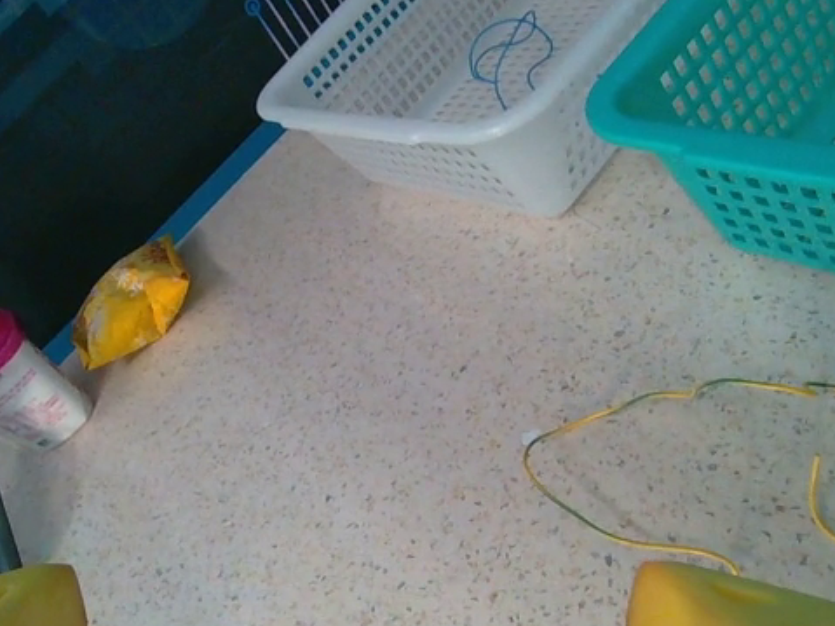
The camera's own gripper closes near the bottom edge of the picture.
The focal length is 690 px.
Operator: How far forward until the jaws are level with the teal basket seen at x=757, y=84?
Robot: 28.4 centimeters
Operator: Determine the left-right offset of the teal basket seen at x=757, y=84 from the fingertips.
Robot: right 19.8 centimeters
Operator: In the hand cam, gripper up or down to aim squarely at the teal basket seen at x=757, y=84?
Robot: up
